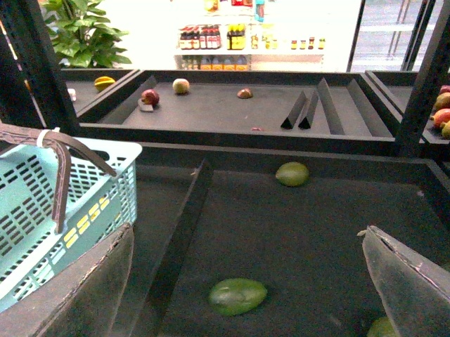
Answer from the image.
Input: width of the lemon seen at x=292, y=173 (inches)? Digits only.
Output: 3.6
